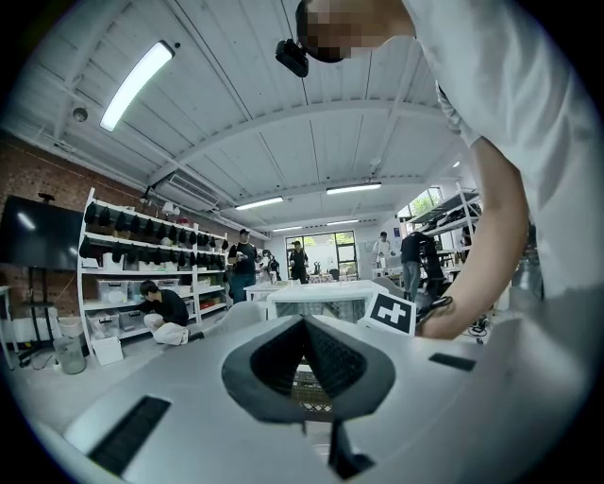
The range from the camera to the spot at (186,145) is 5 feet.
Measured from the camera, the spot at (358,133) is 6 feet away.
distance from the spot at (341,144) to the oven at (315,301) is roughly 8 feet
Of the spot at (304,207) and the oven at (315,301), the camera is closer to the oven at (315,301).
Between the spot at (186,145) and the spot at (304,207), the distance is 11 feet.
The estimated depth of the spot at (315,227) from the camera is 16 feet.
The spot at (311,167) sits 9 feet from the camera.
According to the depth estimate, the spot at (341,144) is 7 feet from the camera.
